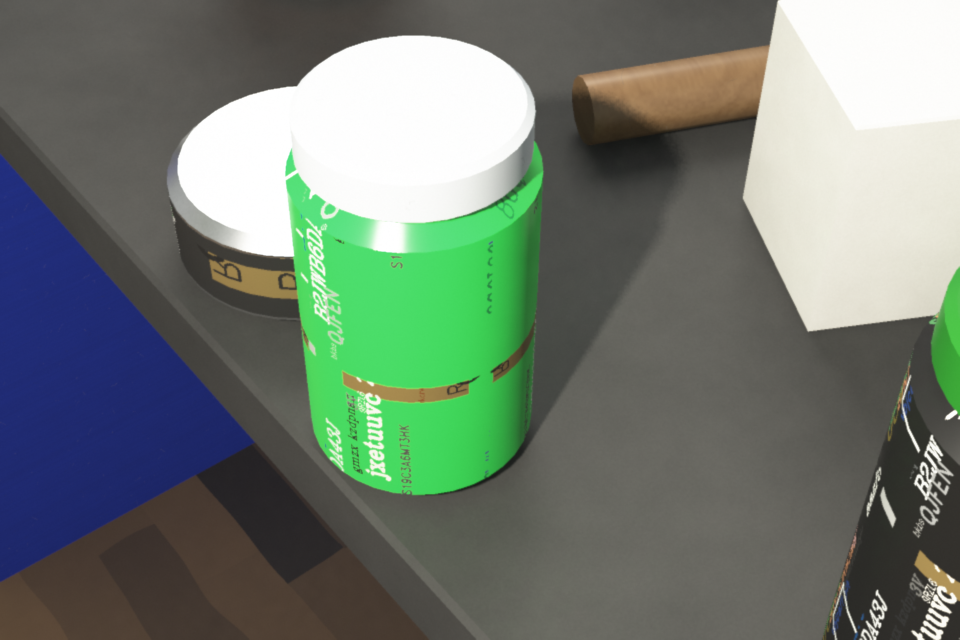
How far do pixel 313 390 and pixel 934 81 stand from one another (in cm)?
19.7

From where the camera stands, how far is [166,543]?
1.238 metres

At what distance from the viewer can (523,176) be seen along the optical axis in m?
0.340

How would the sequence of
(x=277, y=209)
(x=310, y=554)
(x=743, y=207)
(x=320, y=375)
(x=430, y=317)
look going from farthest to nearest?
(x=310, y=554), (x=743, y=207), (x=277, y=209), (x=320, y=375), (x=430, y=317)

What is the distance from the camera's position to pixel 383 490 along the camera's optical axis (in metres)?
0.402

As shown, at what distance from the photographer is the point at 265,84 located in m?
0.541

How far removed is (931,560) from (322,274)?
15.4cm

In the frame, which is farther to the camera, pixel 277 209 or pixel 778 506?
pixel 277 209

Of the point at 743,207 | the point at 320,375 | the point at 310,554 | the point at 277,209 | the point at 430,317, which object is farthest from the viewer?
the point at 310,554

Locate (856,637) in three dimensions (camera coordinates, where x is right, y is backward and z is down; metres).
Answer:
(0.087, -0.329, 0.073)

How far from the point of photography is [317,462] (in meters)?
0.411

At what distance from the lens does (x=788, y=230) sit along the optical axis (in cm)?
45.4

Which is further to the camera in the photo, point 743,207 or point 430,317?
point 743,207

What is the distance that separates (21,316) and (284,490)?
31.8 centimetres

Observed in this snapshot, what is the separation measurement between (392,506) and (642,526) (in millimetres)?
70

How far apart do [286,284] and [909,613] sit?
21.2 cm

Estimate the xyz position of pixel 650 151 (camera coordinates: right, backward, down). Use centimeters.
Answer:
(6.1, -51.3, -6.1)

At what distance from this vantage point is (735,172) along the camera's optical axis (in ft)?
1.658

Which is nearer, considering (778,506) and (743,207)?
(778,506)

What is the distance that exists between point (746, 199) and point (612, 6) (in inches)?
5.17

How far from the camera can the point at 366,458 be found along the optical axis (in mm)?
388

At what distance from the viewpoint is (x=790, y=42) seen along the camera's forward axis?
0.433 metres

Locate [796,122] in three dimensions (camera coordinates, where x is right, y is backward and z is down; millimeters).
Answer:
(97, -436, -60)
